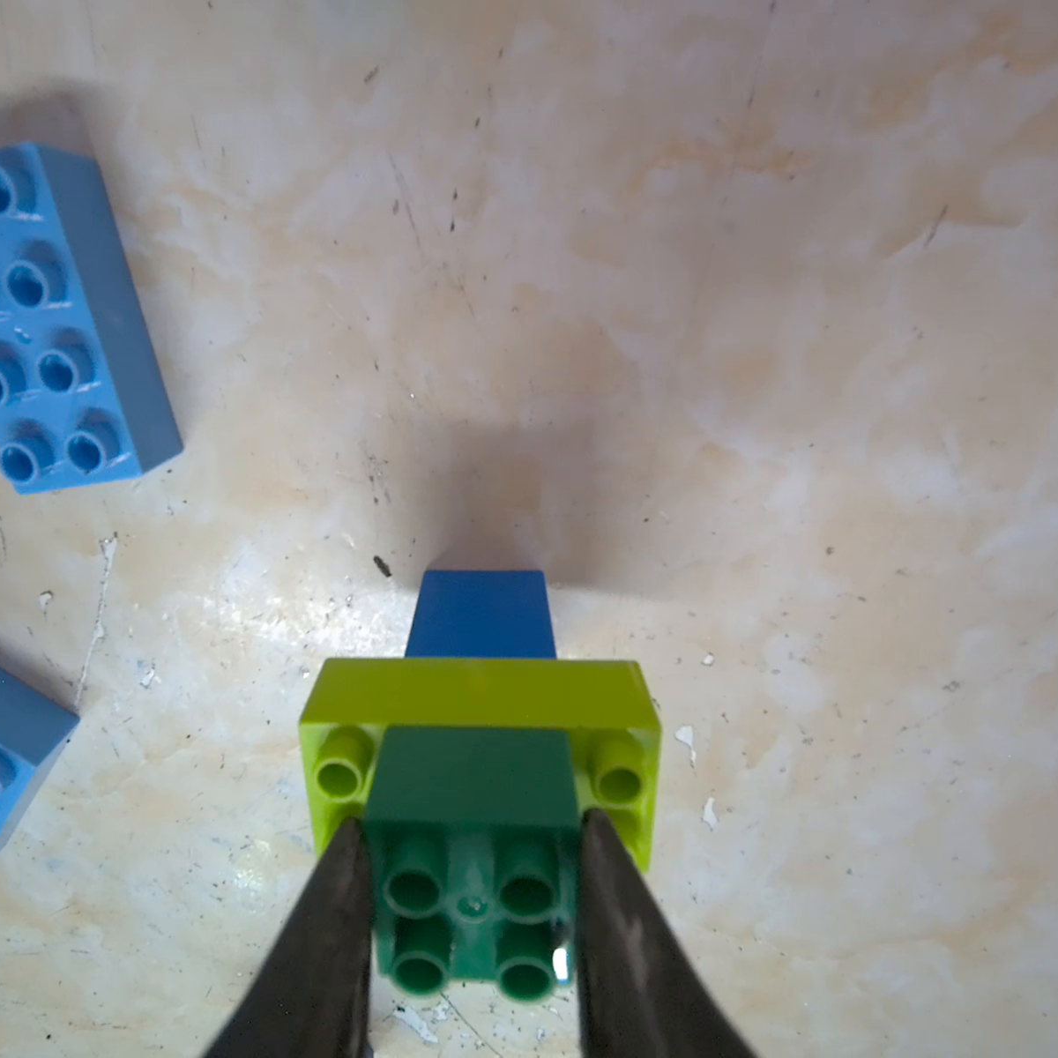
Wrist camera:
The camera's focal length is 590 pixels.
Not the length, the width: how wide is the dark green square brick at (474, 778)?
=> About 2.9 cm.
Depth estimate for the oblong lime green brick at (478, 697), please.
=> About 9.8 cm.
Say the depth of the dark green square brick at (474, 778).
=> About 8.5 cm.
